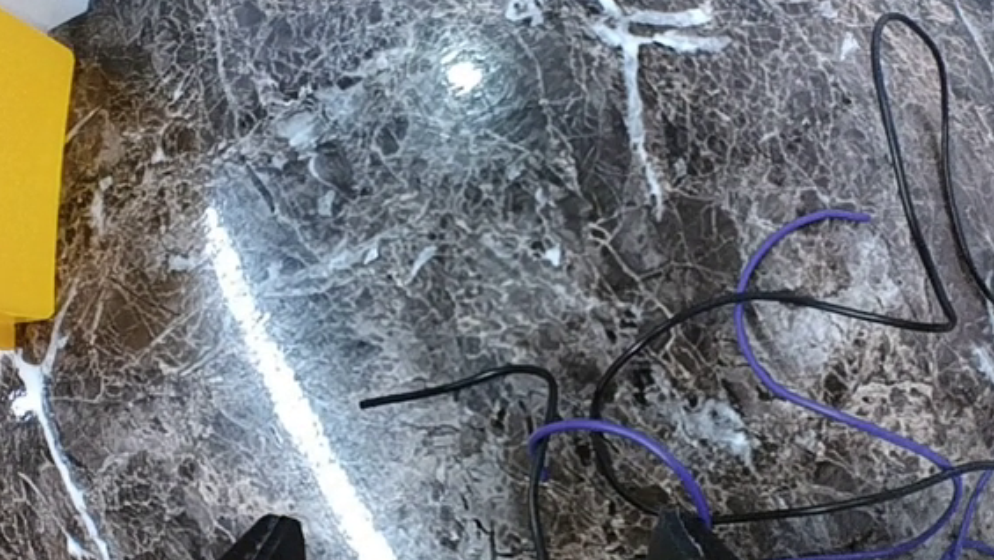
Q: Between the yellow bin at (x=0, y=78) and the image centre, which has the larger pixel x-coordinate, the centre or the object?
A: the centre
Q: To slide the yellow bin at (x=0, y=78) away from the centre of the photo, which side of it should you push on, left or right?
A: right
